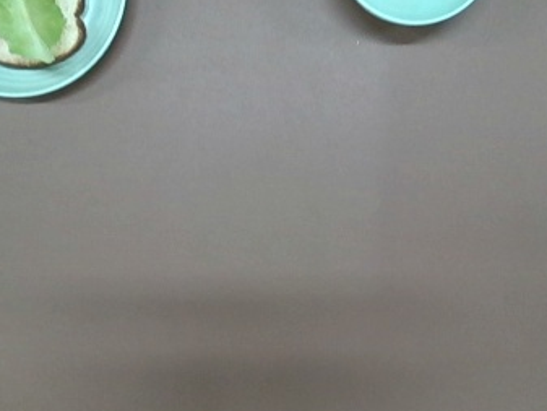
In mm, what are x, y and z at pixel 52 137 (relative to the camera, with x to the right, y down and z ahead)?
(-201, -62, 572)

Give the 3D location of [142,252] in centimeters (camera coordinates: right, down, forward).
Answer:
(-12.2, 4.4, 57.9)

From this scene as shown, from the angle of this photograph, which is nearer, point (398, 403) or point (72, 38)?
point (72, 38)

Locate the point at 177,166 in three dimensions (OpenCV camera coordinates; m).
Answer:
(-0.087, -0.035, 0.574)

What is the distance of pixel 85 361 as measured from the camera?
1.925ft

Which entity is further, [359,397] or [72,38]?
[359,397]

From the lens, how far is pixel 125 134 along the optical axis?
1.876 ft

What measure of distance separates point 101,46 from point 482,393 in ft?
1.557

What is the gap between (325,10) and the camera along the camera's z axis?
566mm

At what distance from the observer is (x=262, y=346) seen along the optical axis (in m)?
0.586

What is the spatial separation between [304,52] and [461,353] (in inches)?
12.38

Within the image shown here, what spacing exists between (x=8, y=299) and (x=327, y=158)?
1.065 ft

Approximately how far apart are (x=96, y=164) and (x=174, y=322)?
0.162 m

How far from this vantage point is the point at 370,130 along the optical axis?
57.4cm

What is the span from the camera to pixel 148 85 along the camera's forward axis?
56.9 cm

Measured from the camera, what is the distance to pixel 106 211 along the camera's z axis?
57.7cm

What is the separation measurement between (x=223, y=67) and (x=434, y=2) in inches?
7.49

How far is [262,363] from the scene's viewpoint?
1.927ft

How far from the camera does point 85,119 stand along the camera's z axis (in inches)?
22.48

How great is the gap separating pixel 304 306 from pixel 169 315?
0.126 meters
